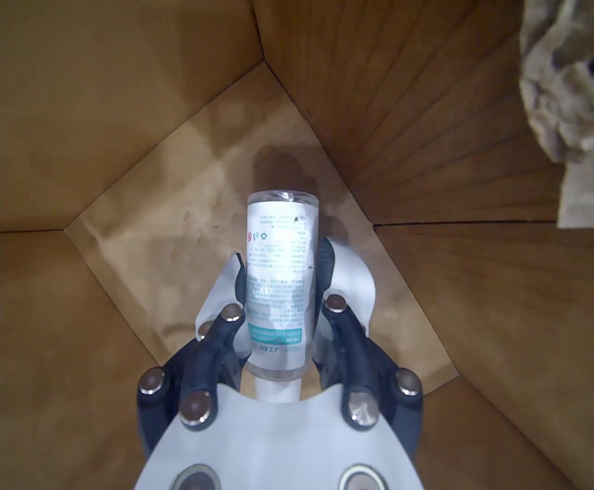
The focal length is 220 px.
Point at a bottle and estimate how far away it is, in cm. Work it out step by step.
Location: (280, 223)
Opposite edges: (278, 382), (283, 190)
Apparent span = sqrt((283 - 278)**2 + (382 - 190)**2) = 192 px
Physical span ~ 9.1 cm
Depth = focal length * physical span / apparent span = 220 * 9.1 / 192 = 10.4 cm
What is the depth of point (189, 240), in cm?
17.7
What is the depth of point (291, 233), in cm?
10.2
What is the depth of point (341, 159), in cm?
14.0
